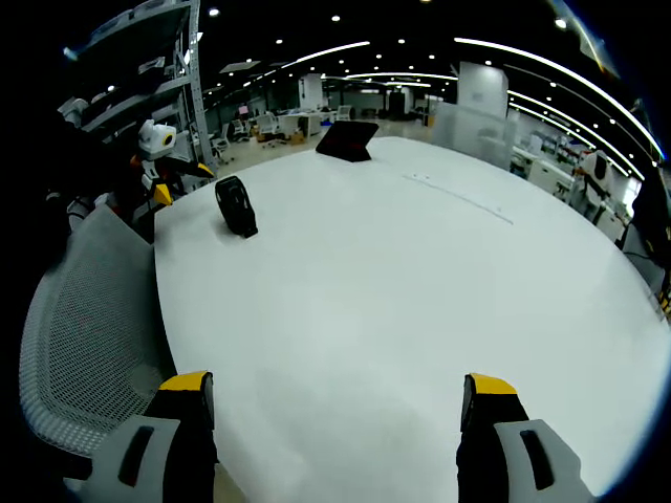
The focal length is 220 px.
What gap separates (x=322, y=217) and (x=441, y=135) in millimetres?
1057

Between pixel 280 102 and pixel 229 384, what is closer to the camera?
pixel 229 384

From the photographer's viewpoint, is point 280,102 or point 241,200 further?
point 280,102

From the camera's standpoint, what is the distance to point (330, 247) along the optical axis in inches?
11.55

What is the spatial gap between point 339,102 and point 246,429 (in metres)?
6.837

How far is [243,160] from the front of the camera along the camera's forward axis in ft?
10.628

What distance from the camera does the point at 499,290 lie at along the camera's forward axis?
0.726 ft

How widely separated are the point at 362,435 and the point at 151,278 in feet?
1.335

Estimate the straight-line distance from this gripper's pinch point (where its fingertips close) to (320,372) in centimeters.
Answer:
5.7

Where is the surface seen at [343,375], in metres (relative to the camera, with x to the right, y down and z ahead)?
(0.004, 0.091, 0.168)

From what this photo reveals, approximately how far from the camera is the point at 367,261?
10.65 inches

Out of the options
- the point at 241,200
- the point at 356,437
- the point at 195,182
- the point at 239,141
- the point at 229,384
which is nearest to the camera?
the point at 356,437

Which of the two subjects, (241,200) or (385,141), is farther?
(385,141)

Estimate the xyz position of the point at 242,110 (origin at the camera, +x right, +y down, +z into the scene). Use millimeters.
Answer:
(-2664, -4312, 4640)

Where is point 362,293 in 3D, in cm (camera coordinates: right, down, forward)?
(2.5, 3.0, 23.3)

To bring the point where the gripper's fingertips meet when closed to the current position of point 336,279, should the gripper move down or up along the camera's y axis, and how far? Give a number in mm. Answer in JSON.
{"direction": "up", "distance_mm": 46}

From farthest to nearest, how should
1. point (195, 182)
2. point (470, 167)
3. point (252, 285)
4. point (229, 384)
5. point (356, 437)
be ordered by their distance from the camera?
1. point (195, 182)
2. point (470, 167)
3. point (252, 285)
4. point (229, 384)
5. point (356, 437)

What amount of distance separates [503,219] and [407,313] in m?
0.329

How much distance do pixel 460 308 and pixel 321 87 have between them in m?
7.001

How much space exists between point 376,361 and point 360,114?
6.454 m

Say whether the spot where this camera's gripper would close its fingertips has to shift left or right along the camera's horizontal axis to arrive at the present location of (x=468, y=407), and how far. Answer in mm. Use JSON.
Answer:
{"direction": "right", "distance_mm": 55}

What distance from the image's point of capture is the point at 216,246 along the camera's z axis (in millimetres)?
314

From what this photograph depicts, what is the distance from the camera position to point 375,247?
0.954ft

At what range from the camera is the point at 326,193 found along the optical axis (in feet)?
1.396

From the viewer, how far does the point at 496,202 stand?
0.404 m

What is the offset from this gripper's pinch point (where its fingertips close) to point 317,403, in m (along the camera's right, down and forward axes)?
(-0.021, 0.047, 0.025)

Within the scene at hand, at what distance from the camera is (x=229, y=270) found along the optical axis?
268 millimetres
